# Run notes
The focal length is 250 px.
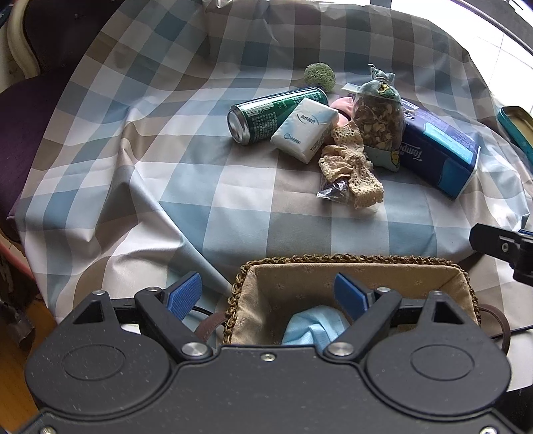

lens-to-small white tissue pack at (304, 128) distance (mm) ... 275
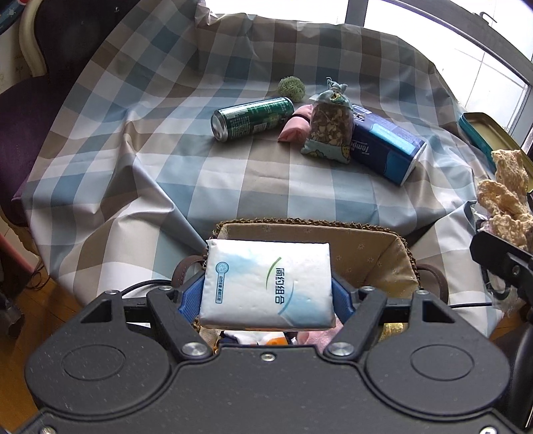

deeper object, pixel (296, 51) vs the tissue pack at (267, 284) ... pixel (296, 51)
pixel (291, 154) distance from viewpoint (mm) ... 379
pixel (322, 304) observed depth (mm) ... 111
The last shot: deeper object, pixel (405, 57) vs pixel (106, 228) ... pixel (405, 57)
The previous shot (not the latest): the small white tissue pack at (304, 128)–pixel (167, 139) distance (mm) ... 199
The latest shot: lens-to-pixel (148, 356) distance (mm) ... 53
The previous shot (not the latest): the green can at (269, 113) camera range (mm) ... 292
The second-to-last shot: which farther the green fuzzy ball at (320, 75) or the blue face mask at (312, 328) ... green fuzzy ball
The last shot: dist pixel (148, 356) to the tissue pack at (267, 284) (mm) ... 71
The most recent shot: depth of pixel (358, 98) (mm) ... 586
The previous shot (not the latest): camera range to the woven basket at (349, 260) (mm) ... 210
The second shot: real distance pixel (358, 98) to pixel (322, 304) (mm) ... 634
